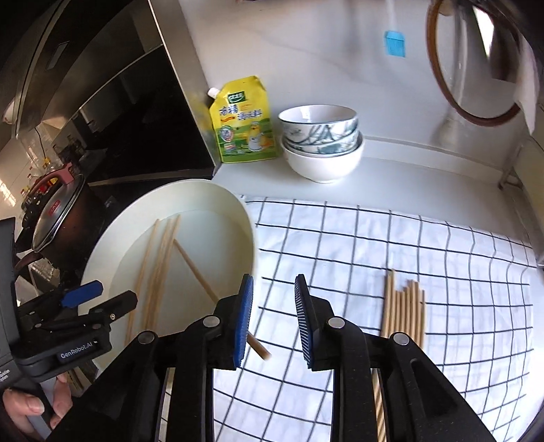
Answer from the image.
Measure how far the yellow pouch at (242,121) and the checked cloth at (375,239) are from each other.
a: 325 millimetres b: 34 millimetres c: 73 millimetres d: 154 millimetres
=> a
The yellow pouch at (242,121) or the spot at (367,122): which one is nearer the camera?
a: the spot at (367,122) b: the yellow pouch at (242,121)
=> a
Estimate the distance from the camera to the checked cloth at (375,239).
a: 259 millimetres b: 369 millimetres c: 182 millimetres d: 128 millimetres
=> a
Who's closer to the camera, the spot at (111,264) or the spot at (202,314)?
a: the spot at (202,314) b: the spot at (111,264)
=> a
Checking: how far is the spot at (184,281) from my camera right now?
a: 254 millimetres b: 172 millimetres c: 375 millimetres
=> a
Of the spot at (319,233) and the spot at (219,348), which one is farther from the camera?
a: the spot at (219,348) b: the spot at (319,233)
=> b
